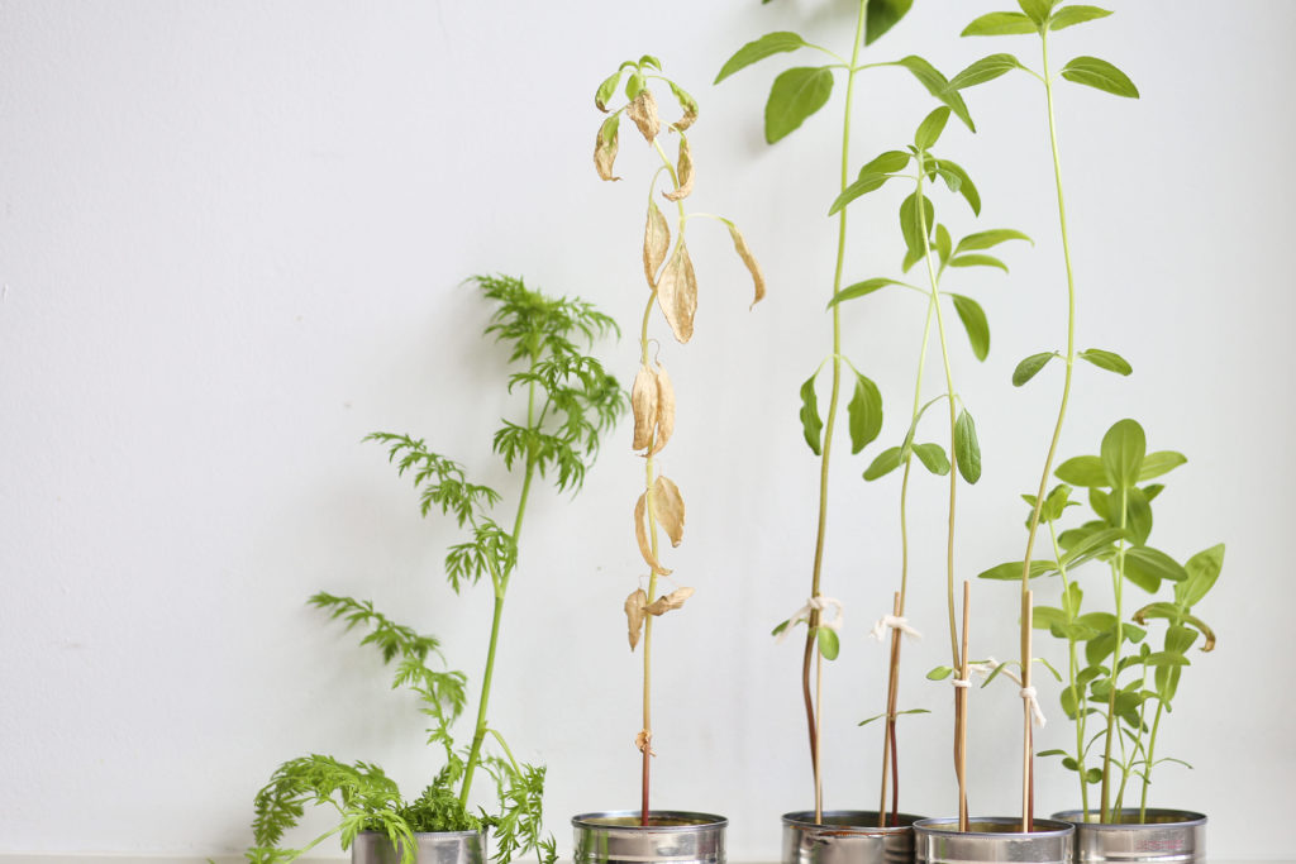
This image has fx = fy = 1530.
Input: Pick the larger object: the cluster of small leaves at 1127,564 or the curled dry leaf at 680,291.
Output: The cluster of small leaves.
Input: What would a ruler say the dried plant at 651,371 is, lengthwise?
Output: Approximately 35.4 centimetres.
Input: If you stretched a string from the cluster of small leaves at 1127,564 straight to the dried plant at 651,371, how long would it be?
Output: Approximately 27.8 centimetres.
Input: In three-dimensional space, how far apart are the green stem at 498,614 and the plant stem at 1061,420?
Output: Approximately 30.0 centimetres.
